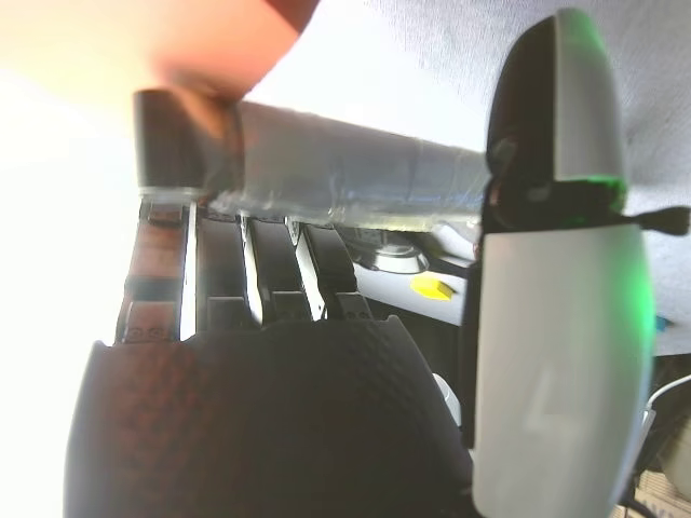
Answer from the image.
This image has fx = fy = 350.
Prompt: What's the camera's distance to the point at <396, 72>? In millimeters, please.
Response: Looks like 182 mm.

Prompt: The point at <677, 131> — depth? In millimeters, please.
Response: Estimated at 149 mm.

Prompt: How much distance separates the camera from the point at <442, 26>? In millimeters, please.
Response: The point at <442, 26> sits about 148 mm away.

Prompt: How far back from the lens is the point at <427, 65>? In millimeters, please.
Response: Looks like 171 mm.

